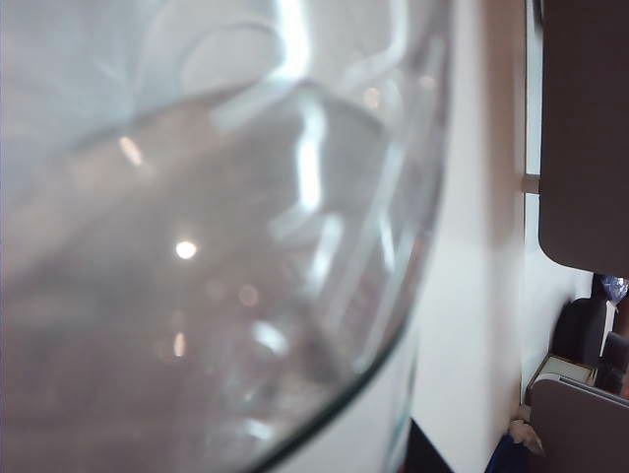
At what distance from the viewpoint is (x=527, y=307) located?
66.3 centimetres

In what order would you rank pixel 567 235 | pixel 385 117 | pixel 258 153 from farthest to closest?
pixel 567 235
pixel 385 117
pixel 258 153

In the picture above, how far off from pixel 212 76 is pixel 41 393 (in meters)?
0.168

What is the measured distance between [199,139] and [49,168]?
73 millimetres

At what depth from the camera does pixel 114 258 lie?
0.682ft

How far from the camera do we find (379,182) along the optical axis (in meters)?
0.338

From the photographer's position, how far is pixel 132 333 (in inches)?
8.39

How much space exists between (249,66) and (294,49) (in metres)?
0.036

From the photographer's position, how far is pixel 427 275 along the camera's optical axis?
410mm

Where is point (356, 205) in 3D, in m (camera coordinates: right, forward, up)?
(0.031, 0.324, 0.023)

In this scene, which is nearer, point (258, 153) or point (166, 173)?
point (166, 173)

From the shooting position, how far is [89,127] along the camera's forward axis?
0.194m

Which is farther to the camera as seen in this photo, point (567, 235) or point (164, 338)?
point (567, 235)

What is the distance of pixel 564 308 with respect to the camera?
2.733 ft

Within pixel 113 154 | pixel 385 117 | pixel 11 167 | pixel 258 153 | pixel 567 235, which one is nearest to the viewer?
pixel 11 167

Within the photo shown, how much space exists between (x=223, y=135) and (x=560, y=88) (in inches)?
15.20

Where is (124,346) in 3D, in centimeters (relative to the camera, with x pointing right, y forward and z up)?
(-8.9, 21.1, -5.1)

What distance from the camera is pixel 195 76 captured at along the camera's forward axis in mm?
228

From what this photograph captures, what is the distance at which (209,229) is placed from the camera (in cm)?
24.2

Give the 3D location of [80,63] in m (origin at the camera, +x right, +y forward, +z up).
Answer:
(-0.094, 0.182, 0.070)

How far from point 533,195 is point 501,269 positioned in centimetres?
11.5

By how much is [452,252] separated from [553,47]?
0.232 m

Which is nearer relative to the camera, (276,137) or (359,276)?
(276,137)
